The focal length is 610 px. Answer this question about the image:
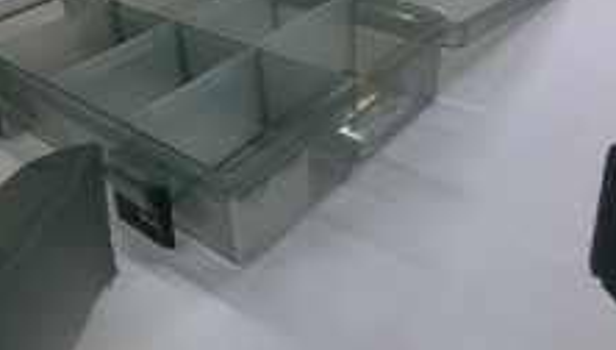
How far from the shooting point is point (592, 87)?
0.876 feet

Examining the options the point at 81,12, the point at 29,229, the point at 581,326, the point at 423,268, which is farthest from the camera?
the point at 81,12

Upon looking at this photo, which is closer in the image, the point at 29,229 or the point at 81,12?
the point at 29,229

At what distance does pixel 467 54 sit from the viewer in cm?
29.8

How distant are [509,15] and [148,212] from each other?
22.0cm

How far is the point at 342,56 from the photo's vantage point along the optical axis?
0.917ft

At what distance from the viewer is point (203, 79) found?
0.706 ft

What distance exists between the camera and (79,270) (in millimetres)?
87

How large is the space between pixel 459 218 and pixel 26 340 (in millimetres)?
162

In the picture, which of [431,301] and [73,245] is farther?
[431,301]

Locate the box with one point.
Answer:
(195, 68)

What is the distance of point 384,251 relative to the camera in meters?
0.20

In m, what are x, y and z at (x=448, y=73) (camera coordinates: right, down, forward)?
(0.067, -0.048, 0.286)

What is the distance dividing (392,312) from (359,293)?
12mm

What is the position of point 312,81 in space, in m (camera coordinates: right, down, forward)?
(0.002, -0.034, 0.219)

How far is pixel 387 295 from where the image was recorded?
0.610 feet

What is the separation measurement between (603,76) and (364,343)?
7.07 inches

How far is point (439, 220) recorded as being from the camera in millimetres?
209
